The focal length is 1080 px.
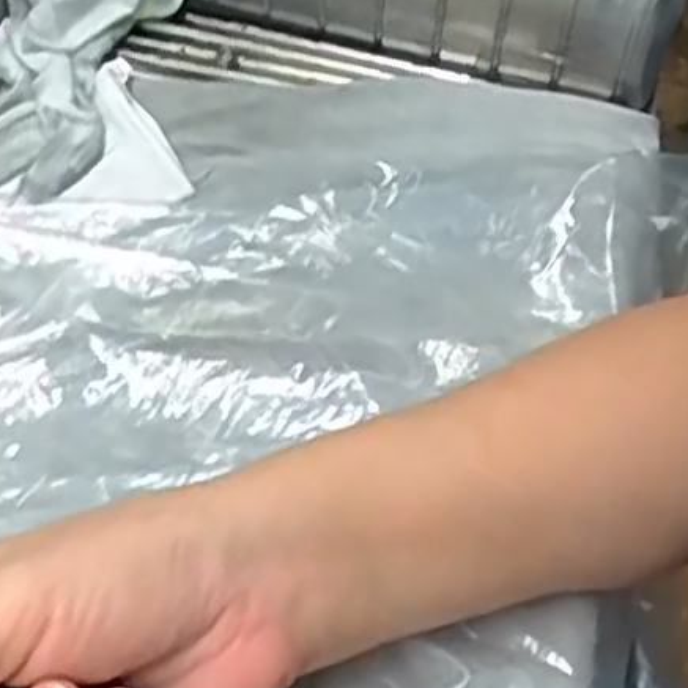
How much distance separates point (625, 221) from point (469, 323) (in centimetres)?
8.4

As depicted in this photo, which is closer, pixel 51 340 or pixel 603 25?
pixel 51 340

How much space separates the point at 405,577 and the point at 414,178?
0.19 metres

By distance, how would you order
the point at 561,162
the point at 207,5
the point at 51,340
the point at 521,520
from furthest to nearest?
the point at 207,5 > the point at 561,162 > the point at 51,340 > the point at 521,520

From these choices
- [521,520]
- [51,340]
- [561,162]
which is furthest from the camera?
[561,162]

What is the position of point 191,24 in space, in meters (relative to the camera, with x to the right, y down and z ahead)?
(-0.075, -0.157, 0.523)

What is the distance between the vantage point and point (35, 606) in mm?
234

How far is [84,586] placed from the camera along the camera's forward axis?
23.9cm

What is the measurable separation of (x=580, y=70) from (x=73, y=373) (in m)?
0.27

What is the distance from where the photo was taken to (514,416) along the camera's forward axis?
312mm

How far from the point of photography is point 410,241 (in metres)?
0.42

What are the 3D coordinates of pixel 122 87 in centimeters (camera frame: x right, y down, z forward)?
(-9.7, -11.3, 46.9)

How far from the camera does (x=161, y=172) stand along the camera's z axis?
0.45m

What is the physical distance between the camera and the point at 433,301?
40.1 cm

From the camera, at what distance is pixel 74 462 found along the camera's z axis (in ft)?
1.23

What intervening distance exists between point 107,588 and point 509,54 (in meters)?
0.34

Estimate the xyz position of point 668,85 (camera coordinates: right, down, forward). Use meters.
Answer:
(0.484, -0.385, 1.589)

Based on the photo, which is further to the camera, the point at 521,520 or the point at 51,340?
the point at 51,340

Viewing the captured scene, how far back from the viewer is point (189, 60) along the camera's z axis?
0.50 meters

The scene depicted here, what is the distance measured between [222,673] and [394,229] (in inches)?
8.16

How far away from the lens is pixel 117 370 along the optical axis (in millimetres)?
392

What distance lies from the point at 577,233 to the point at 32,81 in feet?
0.80

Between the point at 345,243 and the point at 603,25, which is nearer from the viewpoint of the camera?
the point at 345,243
